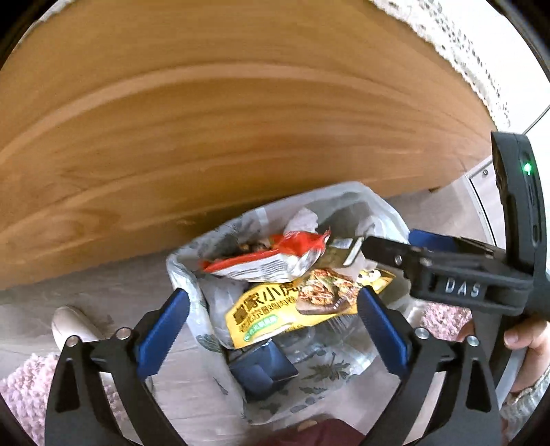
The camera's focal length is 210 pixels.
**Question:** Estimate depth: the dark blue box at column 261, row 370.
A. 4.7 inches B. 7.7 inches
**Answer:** B. 7.7 inches

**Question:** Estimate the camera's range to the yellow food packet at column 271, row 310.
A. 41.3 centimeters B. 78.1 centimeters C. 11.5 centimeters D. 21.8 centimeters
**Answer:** D. 21.8 centimeters

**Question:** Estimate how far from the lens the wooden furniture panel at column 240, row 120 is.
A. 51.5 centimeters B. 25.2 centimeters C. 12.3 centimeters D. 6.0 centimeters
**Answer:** C. 12.3 centimeters

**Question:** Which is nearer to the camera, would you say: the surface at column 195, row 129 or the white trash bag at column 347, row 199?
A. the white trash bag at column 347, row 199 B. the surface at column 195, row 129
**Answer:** B. the surface at column 195, row 129

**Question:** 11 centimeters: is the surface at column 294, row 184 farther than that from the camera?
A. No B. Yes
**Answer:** B. Yes

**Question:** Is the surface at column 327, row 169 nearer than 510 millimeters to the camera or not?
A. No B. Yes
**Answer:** B. Yes

